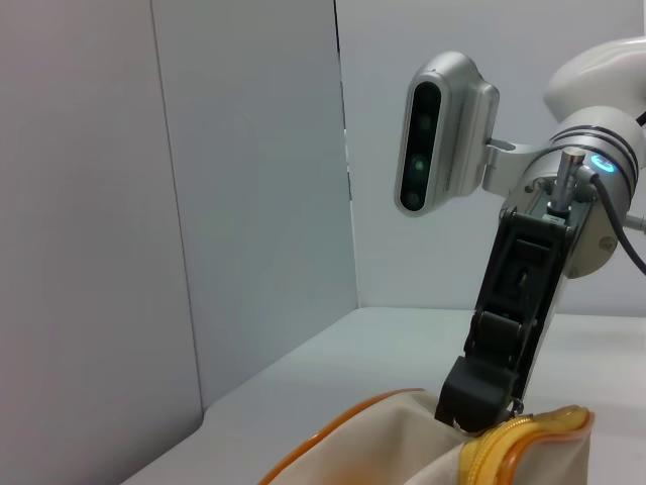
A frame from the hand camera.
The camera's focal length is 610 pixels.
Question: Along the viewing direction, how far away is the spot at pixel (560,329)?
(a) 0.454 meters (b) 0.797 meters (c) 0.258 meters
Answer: b

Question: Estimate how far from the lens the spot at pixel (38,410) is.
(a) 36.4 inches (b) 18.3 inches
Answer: b

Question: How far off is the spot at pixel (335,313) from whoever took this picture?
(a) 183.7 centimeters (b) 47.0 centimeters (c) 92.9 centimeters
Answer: c

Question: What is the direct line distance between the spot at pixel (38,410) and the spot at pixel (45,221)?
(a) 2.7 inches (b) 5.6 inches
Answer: b

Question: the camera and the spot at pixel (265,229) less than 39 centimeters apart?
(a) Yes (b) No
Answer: b

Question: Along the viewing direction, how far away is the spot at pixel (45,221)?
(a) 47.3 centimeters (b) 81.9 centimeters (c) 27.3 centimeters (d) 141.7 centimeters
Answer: a

